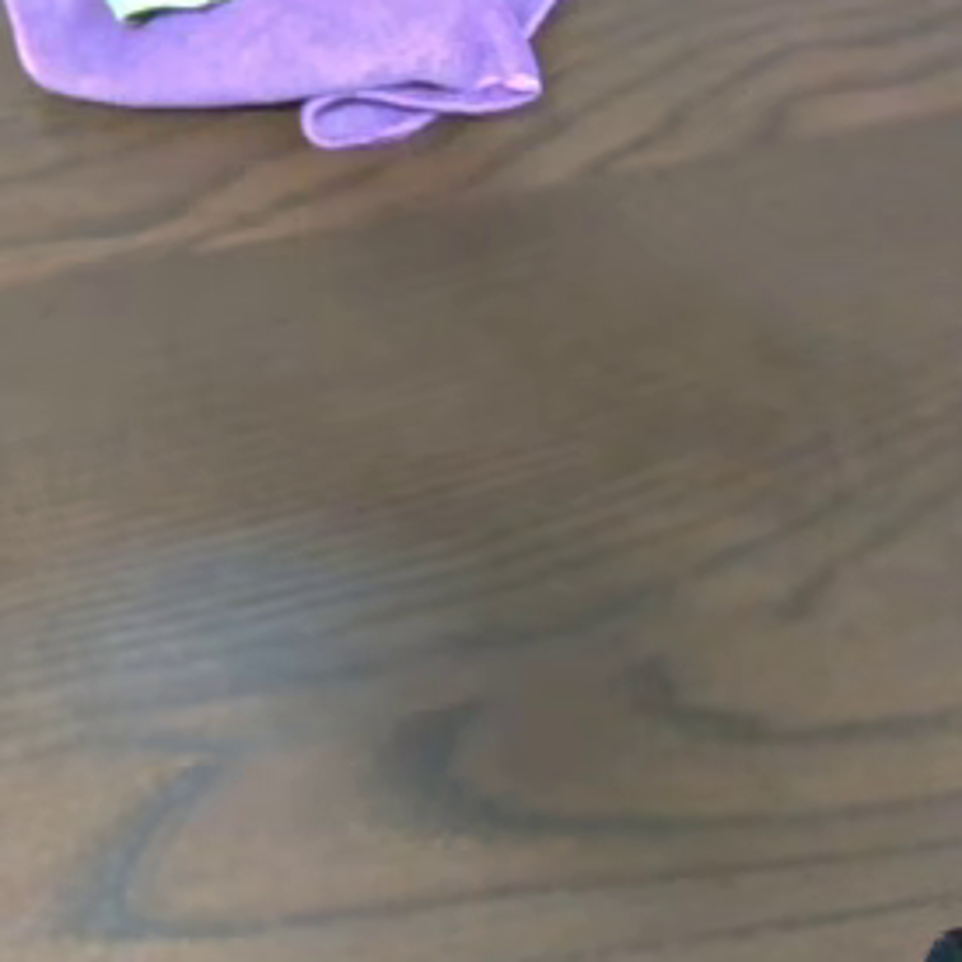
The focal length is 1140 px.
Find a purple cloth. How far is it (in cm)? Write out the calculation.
Location: (393, 54)
Edge pixels: (26, 64), (536, 64)
Size in pixels = 536 - 26 = 510 px
Real size ≈ 18.2 cm
Distance from the camera = focal length * real size / size in pixels = 1140 * 18.2 / 510 = 40.7 cm
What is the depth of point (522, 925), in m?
0.310
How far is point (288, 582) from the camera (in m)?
0.347
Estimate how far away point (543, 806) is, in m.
0.322
